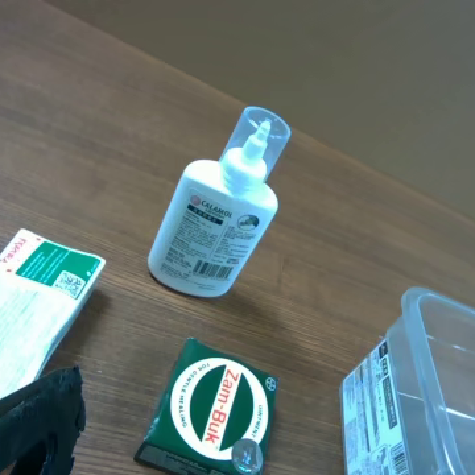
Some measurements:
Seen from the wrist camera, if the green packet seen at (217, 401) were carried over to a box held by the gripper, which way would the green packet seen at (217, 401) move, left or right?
right
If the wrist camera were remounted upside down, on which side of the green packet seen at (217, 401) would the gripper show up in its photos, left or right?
left
